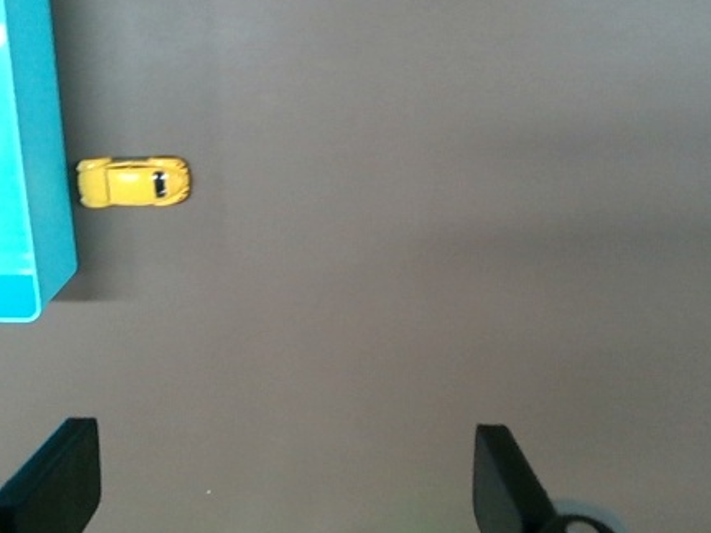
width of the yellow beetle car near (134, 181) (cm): 4.3
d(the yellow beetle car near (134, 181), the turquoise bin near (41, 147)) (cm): 8.5
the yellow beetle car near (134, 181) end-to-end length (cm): 10.9
